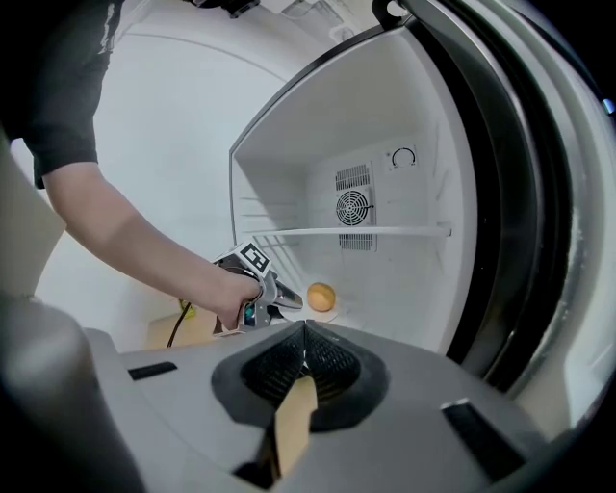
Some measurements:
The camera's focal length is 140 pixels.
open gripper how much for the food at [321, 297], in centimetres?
6.9 centimetres.
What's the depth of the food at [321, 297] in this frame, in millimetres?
328 millimetres.
